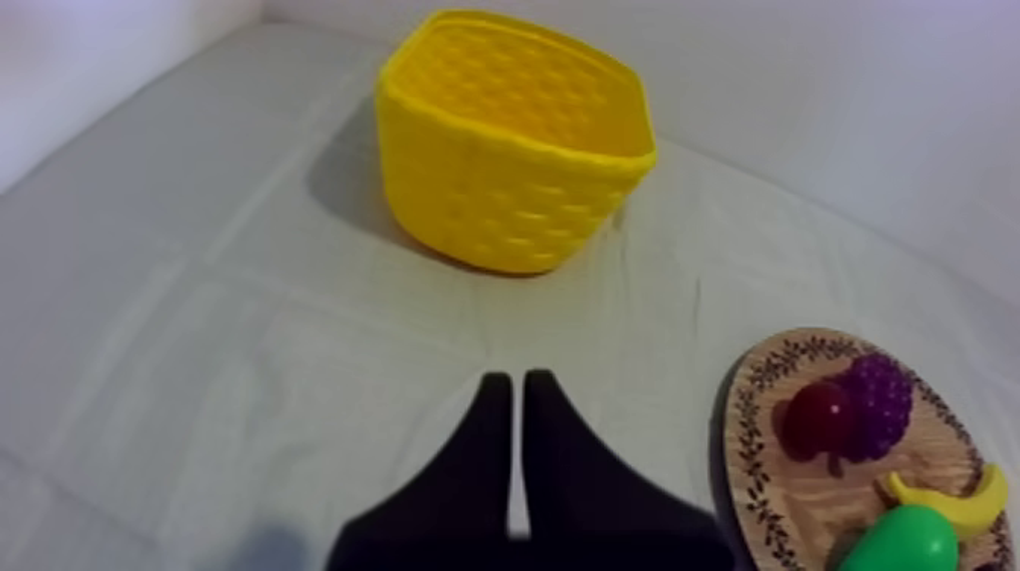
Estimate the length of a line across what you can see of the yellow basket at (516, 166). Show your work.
Real size ≈ 17.7 cm
Opposite edges: (375, 96), (629, 194)
Apparent size = √((629 - 375)² + (194 - 96)²) = 272 px
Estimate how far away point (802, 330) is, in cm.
46.2
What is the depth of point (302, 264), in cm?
38.3
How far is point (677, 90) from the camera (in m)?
0.643
